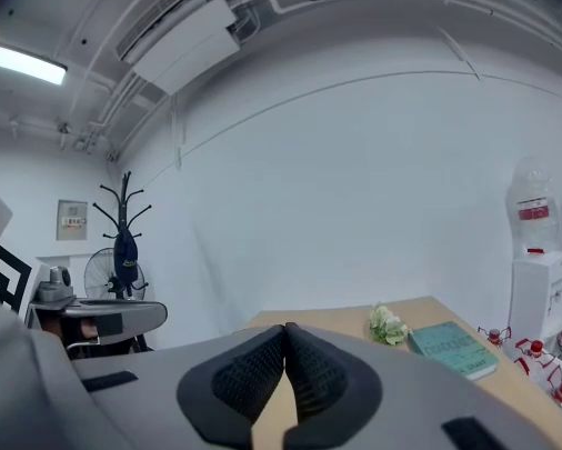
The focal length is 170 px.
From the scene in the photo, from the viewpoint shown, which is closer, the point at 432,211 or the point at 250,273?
the point at 432,211

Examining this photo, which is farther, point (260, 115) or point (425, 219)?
point (260, 115)

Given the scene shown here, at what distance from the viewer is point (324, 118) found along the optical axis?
3.533 ft

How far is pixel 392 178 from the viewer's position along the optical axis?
88.1cm

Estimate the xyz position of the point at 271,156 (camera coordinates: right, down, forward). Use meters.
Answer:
(-0.070, -0.508, 1.204)

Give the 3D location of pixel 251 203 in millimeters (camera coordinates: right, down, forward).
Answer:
(-217, -157, 1230)

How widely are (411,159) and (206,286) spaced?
1809mm

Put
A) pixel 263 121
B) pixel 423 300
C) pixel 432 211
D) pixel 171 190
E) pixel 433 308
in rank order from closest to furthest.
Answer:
pixel 433 308 < pixel 423 300 < pixel 432 211 < pixel 263 121 < pixel 171 190

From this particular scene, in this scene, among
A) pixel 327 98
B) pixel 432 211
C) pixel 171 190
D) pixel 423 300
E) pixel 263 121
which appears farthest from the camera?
pixel 171 190

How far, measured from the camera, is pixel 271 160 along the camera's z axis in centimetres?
120.0

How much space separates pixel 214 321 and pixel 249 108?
1.921m

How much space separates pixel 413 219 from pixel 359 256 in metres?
0.385

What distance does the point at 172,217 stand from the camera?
160.1 cm

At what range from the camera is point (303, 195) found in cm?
108.3

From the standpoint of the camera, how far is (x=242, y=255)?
48.27 inches

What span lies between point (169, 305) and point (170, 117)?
92.00 inches

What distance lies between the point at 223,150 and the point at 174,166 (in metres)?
0.720

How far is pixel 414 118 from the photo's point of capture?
0.841 metres

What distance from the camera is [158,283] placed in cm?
167.0

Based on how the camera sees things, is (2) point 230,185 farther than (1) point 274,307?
Yes

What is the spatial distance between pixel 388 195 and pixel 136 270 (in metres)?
1.594

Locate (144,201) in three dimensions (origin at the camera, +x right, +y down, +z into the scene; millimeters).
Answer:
(-1807, -344, 1897)

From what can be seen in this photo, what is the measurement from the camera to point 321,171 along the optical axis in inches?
41.43
